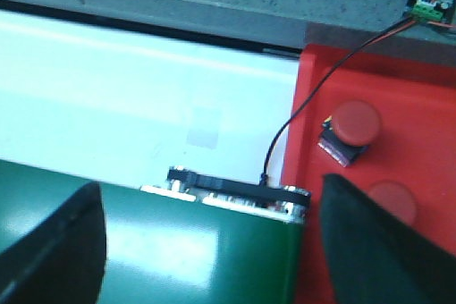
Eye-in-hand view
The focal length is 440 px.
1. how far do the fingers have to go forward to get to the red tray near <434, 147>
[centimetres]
26.5cm
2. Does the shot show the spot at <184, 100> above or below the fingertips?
above
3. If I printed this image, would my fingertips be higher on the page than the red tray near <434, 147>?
no
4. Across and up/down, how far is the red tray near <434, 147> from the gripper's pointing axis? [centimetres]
20.2cm right and 11.7cm down
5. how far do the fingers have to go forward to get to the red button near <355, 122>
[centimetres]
21.5cm
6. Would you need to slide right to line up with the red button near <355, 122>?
yes
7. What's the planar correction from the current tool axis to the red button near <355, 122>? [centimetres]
11.0cm right and 7.1cm down
